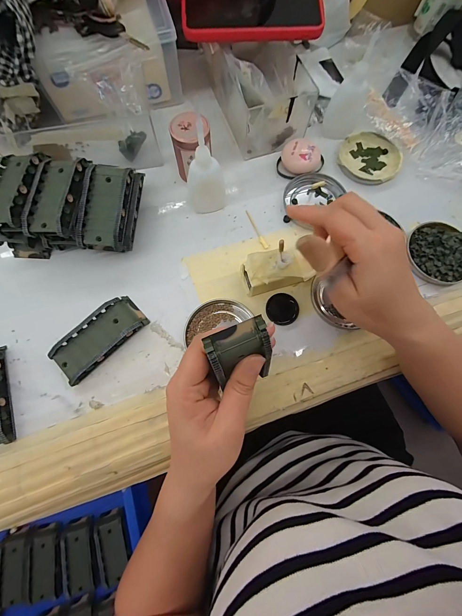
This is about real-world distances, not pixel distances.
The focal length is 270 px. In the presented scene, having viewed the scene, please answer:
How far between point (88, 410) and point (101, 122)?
1.172 feet

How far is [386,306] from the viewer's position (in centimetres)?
20.6

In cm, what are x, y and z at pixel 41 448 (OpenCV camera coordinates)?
(-18.3, 13.6, 26.0)

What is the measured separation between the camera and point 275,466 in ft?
1.083

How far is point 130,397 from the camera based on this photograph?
278 mm

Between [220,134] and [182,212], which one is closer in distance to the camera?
[182,212]

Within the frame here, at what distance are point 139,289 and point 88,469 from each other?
185mm

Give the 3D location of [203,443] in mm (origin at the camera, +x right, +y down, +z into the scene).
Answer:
(-19, 94, 187)

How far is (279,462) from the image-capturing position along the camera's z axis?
0.335 meters

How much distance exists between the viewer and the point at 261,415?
0.272 m

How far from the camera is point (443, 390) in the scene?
257mm

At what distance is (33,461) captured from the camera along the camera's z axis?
25.6cm

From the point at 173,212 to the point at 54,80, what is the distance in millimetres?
207

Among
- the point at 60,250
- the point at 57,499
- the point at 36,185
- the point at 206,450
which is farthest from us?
the point at 60,250

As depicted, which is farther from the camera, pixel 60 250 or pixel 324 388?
pixel 60 250

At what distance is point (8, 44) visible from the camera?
27.3cm

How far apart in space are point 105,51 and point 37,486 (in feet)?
1.508

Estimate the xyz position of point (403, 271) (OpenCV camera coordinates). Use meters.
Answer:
(0.127, -0.027, 0.198)

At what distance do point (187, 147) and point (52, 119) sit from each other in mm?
220

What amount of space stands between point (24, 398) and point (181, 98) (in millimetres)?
434

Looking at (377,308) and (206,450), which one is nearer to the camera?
(206,450)

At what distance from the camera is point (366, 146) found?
37.1 centimetres

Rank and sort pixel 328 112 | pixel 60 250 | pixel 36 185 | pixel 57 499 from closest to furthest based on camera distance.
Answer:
1. pixel 57 499
2. pixel 36 185
3. pixel 60 250
4. pixel 328 112
